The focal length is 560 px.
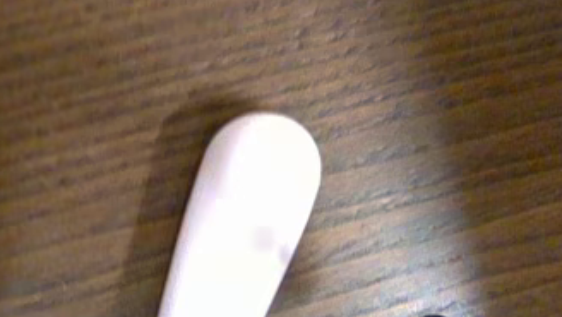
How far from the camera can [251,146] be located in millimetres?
101

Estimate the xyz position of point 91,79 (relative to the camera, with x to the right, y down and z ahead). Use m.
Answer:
(-0.034, -0.014, 0.095)

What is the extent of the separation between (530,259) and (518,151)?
2.4cm

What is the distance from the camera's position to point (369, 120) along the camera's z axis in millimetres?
112

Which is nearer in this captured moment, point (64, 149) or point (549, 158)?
point (64, 149)

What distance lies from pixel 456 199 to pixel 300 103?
39 mm

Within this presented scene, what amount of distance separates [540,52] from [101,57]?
0.283ft

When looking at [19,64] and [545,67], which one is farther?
[545,67]

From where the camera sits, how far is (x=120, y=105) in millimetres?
97

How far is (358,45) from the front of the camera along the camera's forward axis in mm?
108

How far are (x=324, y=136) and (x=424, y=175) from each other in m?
0.02

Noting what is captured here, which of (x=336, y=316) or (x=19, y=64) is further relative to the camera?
(x=336, y=316)

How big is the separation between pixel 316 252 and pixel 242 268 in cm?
1.6

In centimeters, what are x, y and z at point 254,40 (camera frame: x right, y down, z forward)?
(-0.5, -2.2, 10.2)

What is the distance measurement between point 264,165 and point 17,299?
5.2cm

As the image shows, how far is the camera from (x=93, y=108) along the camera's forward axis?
0.315 ft

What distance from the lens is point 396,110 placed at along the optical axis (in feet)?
0.37

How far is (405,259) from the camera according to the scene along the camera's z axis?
11.9 centimetres

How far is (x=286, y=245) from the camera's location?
108 millimetres

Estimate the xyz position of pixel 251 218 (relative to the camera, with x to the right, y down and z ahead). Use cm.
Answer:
(-0.6, 1.1, 10.5)

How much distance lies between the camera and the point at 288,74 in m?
0.10
